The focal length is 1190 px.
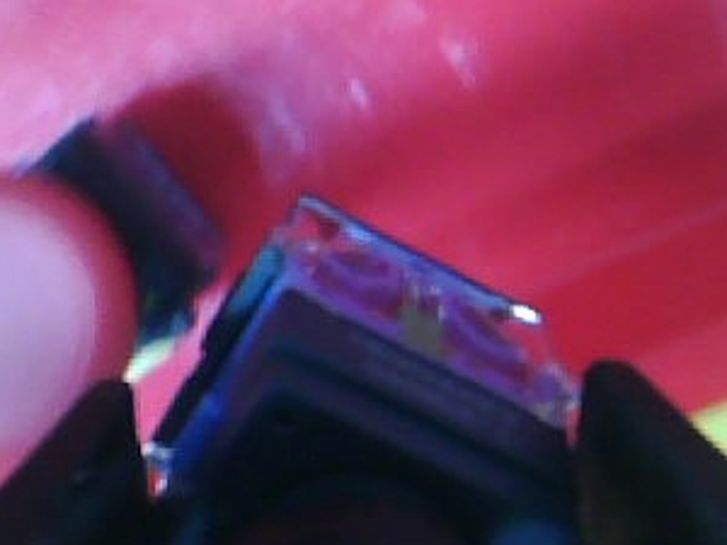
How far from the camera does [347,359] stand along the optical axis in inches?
4.26

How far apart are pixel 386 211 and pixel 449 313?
4.25 inches

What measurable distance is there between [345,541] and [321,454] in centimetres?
1.2

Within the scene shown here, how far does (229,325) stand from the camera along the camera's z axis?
121mm

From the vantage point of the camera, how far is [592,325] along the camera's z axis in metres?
0.218

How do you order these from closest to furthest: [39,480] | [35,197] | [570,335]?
[39,480] < [35,197] < [570,335]

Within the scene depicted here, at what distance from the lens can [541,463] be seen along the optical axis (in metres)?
0.095

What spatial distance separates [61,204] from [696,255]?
11.9cm

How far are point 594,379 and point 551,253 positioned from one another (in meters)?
0.123

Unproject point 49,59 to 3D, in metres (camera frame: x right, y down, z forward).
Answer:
(-0.061, -0.041, 0.227)

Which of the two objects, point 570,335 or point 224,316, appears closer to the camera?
point 224,316

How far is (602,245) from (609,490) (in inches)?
5.70

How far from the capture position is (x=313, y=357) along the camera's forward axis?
10.7 cm

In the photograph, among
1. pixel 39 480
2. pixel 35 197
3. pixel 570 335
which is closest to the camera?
pixel 39 480

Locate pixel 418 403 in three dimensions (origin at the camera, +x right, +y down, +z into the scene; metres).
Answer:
(0.005, 0.011, 0.106)

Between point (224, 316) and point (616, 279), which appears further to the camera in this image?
point (616, 279)

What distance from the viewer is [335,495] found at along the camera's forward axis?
0.333ft

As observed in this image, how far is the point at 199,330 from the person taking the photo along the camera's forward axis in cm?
23.1

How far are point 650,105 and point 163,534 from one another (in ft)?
0.539

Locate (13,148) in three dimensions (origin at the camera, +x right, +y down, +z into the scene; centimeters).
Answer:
(-6.8, -2.4, 23.0)

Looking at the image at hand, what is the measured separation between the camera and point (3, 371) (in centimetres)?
16.0

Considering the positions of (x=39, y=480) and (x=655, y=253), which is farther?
(x=655, y=253)

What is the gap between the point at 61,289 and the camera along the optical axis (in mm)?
158
